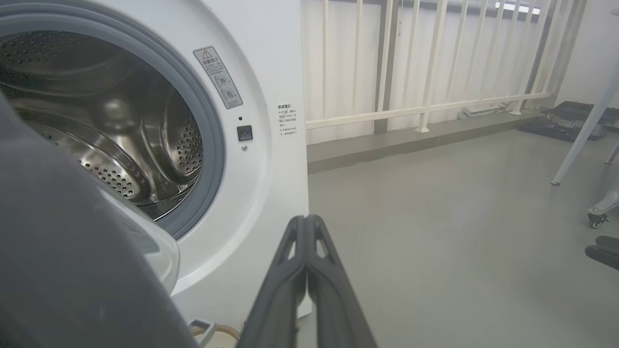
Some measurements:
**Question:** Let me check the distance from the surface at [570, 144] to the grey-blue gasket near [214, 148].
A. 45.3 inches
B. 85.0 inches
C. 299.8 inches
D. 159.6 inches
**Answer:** B

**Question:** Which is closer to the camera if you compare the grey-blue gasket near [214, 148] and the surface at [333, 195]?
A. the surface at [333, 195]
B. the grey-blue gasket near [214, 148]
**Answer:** B

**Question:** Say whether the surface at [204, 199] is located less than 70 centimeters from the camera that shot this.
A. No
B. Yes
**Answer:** B

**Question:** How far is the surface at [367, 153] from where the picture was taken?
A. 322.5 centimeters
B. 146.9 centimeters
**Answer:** B

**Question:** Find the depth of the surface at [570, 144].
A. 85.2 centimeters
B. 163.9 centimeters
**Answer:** B

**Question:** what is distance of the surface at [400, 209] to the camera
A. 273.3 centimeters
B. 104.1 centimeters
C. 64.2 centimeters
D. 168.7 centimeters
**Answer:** B

